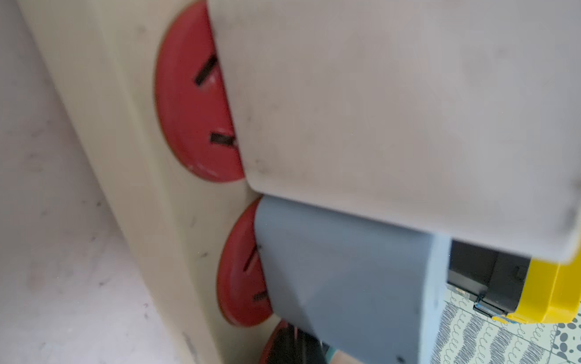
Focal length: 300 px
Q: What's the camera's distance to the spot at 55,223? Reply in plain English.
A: It's 7.3 cm away.
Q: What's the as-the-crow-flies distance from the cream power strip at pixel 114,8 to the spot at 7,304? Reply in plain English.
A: I'd say 6.8 cm.
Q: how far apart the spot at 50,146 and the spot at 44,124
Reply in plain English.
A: That's roughly 0.5 cm.
